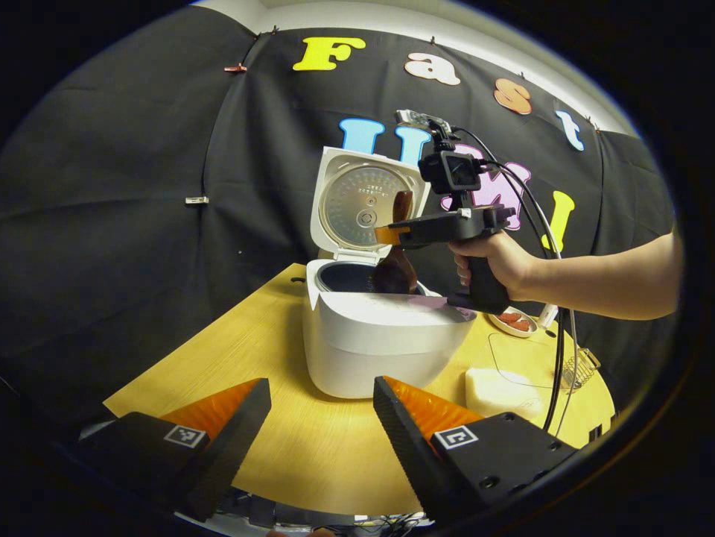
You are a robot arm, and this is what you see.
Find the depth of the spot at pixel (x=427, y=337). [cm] 28.2 centimetres
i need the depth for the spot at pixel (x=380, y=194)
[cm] 48.0 centimetres
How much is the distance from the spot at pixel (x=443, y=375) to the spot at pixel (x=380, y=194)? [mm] 440 millimetres
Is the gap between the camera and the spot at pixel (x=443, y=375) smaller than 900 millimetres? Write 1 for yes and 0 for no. 1
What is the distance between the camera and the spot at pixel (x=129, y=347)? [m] 0.486 metres
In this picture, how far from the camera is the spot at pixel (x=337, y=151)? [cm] 40.5 centimetres
